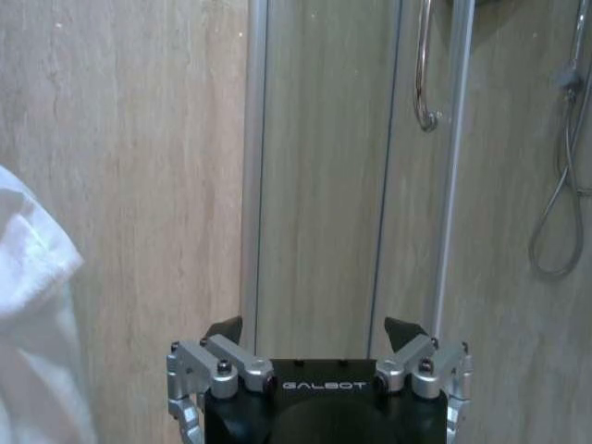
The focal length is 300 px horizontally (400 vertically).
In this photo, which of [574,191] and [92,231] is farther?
[574,191]

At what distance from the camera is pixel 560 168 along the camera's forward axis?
889mm

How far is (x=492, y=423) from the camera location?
1055 millimetres

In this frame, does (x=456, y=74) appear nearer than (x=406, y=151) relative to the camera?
Yes

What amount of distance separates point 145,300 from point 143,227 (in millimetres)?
118

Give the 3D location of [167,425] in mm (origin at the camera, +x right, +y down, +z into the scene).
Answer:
(-305, 348, 699)

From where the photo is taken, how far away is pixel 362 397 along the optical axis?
12.4 cm

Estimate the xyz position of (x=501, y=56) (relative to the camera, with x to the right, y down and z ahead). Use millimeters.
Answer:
(661, -414, 993)

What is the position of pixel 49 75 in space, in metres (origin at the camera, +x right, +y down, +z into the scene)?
(-0.413, -0.186, 0.500)

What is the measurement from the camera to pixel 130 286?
61.8 centimetres

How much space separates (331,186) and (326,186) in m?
0.012

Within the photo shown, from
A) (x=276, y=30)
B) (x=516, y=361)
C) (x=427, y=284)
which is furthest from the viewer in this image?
(x=516, y=361)

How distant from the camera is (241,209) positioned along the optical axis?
73.0 cm

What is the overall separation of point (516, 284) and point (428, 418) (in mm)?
1092

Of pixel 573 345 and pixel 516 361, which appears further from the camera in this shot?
pixel 516 361

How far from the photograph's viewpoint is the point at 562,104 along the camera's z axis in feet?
2.884

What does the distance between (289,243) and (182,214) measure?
235 mm

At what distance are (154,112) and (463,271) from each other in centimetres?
106.7

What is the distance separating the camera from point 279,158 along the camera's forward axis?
2.170ft

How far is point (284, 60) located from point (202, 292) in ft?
1.409

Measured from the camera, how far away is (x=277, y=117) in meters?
0.660

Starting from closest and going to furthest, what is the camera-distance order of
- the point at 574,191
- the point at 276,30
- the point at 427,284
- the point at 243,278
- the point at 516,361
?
the point at 427,284
the point at 276,30
the point at 243,278
the point at 574,191
the point at 516,361

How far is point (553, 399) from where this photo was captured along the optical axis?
925 mm
